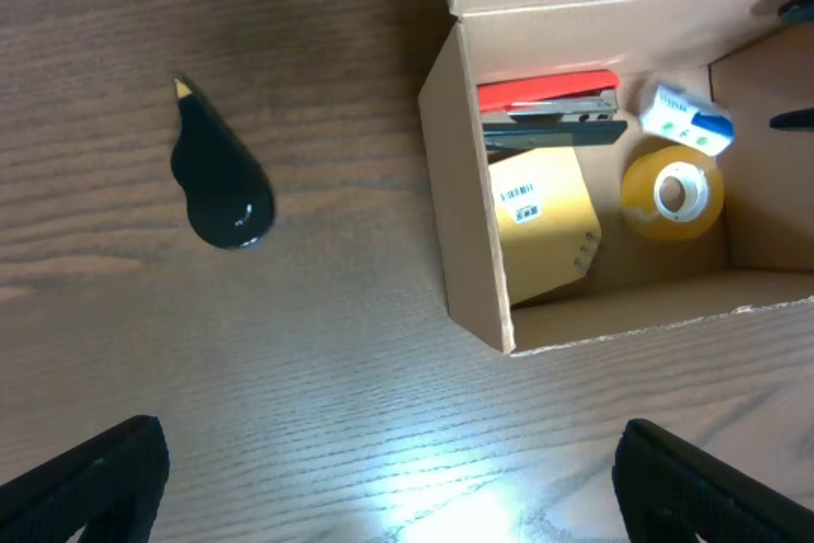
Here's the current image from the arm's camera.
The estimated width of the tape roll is 0.058 m.
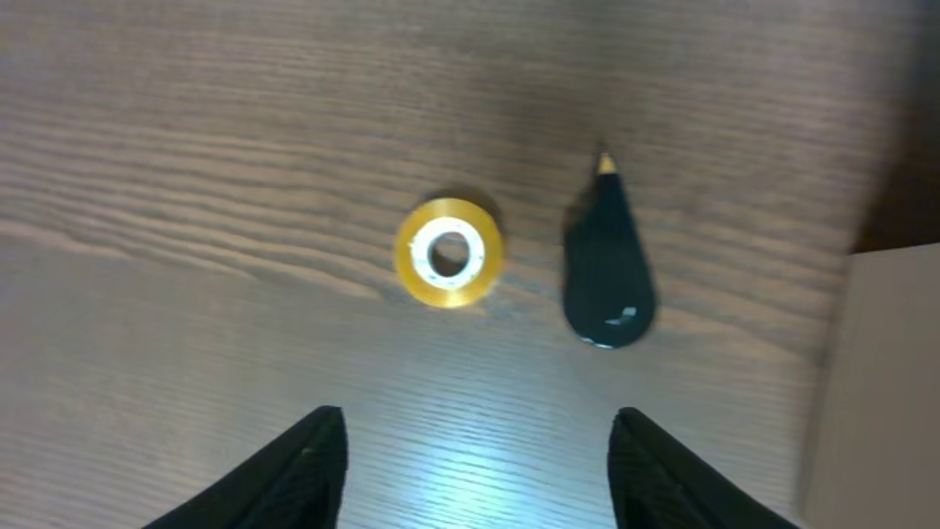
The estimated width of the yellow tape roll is 0.054 m.
